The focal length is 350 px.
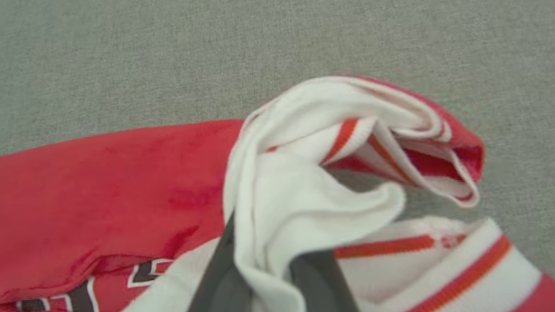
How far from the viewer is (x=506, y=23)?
0.22 metres

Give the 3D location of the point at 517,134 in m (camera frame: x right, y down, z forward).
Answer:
(0.126, -0.011, 0.189)

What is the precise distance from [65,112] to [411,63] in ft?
0.71

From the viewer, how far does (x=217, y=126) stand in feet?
0.64

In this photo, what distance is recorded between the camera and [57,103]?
22.4 cm

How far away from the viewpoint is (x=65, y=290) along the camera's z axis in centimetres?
16.6

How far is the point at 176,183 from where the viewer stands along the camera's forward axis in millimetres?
180

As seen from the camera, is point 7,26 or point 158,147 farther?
point 7,26

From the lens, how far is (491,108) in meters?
0.20

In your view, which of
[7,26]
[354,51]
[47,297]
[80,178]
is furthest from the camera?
[7,26]

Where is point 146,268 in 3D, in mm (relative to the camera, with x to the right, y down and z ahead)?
(-64, 56, 169)

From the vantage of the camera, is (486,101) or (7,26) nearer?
(486,101)

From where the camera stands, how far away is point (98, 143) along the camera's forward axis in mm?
198

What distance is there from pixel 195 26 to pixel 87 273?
170mm

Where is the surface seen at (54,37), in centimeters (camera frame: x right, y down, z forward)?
(-16.7, -8.9, 25.4)

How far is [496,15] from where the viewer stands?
0.23 m

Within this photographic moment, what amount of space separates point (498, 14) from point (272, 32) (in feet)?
0.47

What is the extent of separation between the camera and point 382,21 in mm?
230

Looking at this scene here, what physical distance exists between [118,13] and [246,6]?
0.322 feet

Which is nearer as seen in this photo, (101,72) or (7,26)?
(101,72)

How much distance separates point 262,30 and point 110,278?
17.4 cm

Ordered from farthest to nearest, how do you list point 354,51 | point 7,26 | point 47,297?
point 7,26, point 354,51, point 47,297

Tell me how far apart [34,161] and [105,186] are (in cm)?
5.3
